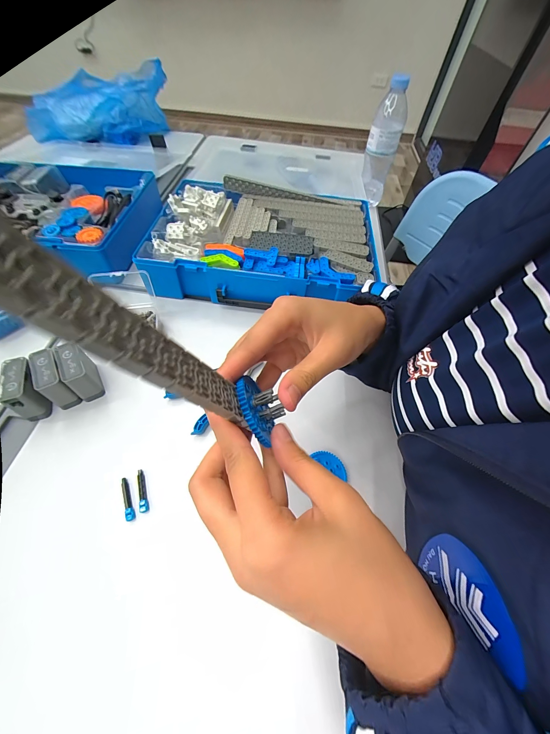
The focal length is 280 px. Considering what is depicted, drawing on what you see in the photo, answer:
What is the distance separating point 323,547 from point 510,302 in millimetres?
179

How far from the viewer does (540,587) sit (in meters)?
0.124

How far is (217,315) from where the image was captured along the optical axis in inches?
17.28

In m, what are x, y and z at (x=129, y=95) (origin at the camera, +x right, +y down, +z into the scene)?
(-0.387, -0.717, 0.733)

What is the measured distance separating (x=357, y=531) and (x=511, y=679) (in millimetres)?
108

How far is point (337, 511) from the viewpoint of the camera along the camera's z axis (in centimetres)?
13.5

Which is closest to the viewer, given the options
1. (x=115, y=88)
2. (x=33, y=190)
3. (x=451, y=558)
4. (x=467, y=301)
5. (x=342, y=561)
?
(x=342, y=561)

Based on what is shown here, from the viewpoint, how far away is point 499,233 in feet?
0.583

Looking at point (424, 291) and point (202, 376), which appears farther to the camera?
point (424, 291)

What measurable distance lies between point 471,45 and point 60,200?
1838 millimetres

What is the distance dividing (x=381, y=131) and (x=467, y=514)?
0.661m

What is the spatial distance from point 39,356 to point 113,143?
74.5 cm

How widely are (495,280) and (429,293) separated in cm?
4.6

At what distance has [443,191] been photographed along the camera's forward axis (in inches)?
26.87

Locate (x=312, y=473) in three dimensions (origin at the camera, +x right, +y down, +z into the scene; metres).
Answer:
(0.021, 0.060, 0.155)

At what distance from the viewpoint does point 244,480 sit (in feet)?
0.443

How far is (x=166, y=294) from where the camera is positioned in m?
0.445

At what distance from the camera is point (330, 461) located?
0.311 m

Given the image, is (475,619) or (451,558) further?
(451,558)

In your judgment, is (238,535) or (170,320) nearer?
(238,535)

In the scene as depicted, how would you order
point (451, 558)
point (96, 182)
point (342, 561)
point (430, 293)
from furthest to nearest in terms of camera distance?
point (96, 182), point (430, 293), point (451, 558), point (342, 561)

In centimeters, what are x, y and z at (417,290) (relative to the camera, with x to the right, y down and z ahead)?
(11.7, -6.2, 22.7)

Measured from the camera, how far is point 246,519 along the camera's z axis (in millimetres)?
124
